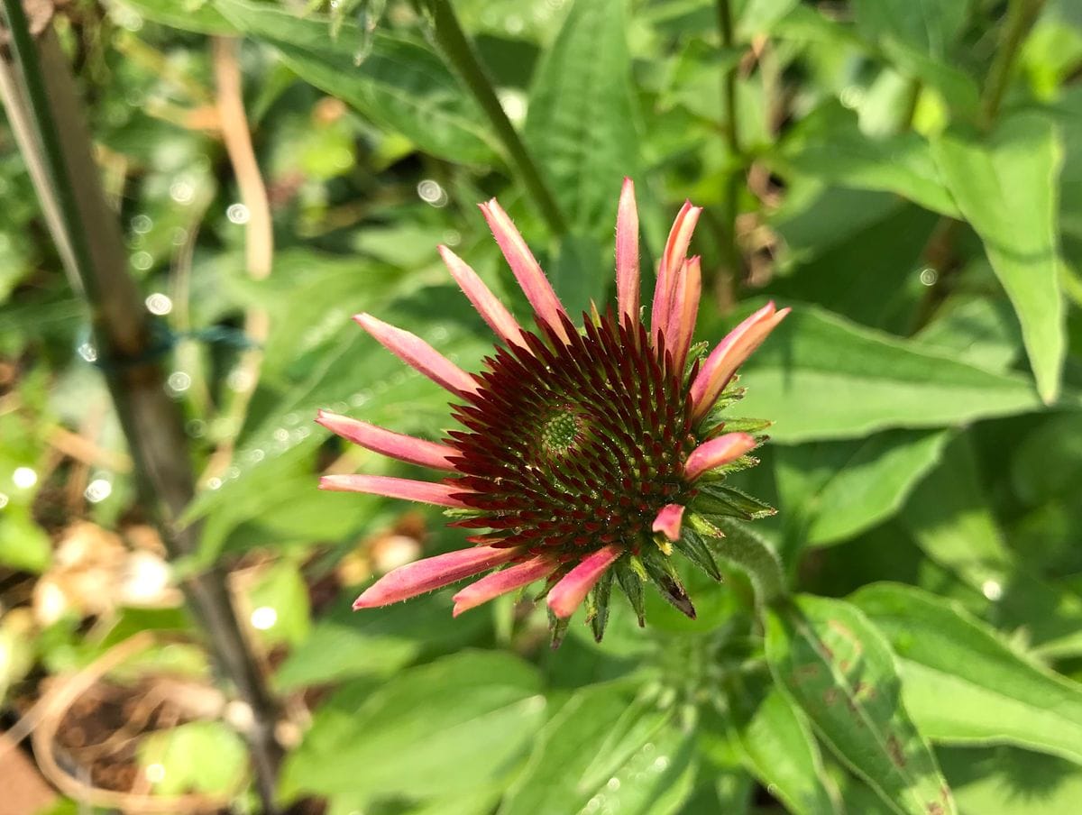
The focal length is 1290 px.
| est. distance the flower cone center @ 573,443 to the pink ray petal @ 431,575 | 1 inch |
| the pink ray petal @ 431,575 camera depth | 5 inches |
| further back: the flower cone center @ 573,443 or the broad green leaf @ 866,383 | the broad green leaf |
| pixel 842,160 camera distance | 8 inches |
| depth to pixel 793,416 | 8 inches |
| measured depth of pixel 869,367 | 7 inches |
| pixel 967,679 range from camera | 7 inches |
